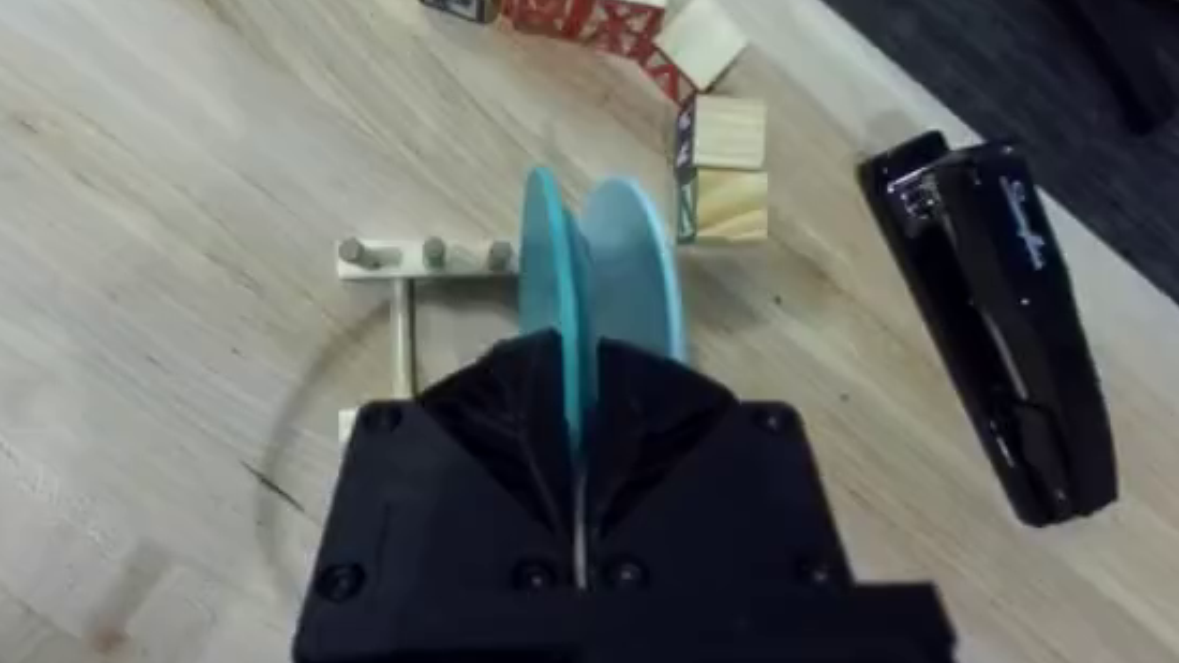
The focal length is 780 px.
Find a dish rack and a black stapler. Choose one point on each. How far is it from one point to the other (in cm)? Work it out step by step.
Dish rack: at (431, 260), depth ≈ 30.0 cm
Black stapler: at (1002, 325), depth ≈ 32.4 cm
Difference in the image plane ≈ 23.3 cm
Depth difference = 32.4 - 30.0 = 2.4 cm
Total distance = √(difference in the image plane² + depth difference²) = √(23.3² + 2.4²) = 23.4 cm
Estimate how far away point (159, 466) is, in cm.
31.3
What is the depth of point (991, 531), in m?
0.361
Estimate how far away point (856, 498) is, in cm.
35.3
